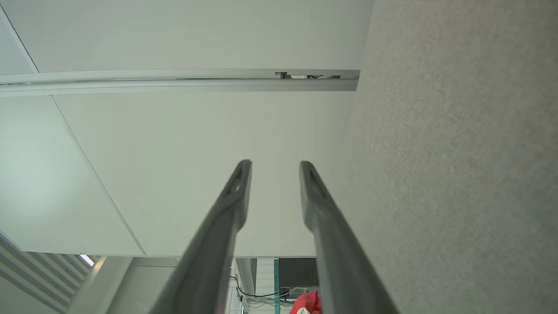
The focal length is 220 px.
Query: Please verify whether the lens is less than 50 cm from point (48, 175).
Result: No
